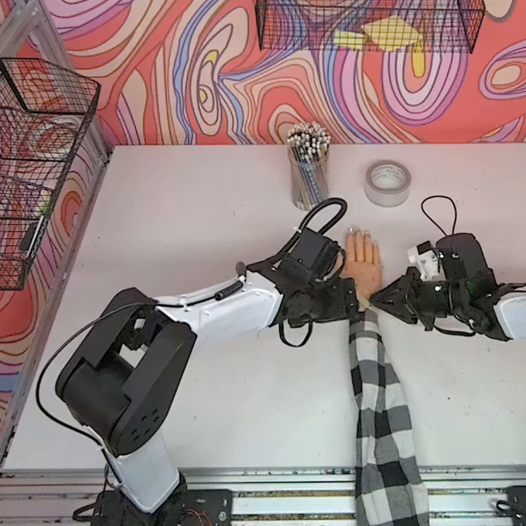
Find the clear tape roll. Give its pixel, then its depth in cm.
(386, 182), 115.1 cm
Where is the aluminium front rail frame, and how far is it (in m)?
(6, 521), 0.760 m
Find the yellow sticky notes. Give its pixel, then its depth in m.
(393, 34), 0.933 m
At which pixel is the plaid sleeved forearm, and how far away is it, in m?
(385, 438), 0.784 m
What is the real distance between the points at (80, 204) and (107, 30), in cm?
39.9
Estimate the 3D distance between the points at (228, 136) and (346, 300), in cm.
57.4
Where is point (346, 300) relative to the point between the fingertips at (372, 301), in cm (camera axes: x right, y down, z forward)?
-4.9, -1.6, -7.6
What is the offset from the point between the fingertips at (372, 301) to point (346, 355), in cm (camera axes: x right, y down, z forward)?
-4.9, 8.7, -2.8
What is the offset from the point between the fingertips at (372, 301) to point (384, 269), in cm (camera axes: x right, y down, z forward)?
3.1, -4.3, 10.4
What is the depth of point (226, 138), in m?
1.246
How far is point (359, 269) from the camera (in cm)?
99.2
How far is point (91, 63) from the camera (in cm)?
109.0
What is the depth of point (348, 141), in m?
1.258
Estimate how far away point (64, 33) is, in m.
1.029
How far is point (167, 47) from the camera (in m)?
1.068
